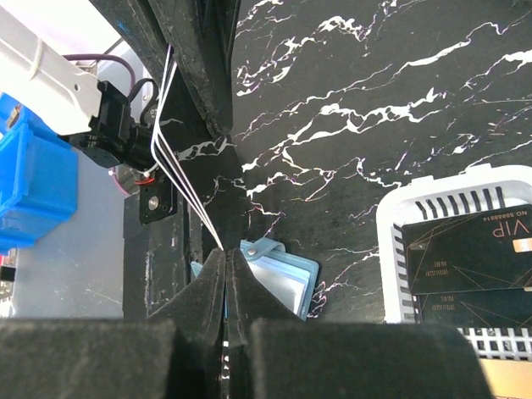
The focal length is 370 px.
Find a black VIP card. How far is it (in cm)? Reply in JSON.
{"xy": [478, 252], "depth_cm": 25.7}
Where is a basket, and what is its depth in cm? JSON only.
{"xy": [490, 188], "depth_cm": 25.1}
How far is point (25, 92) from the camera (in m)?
0.355
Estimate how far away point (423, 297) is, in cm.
27.5
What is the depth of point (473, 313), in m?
0.254
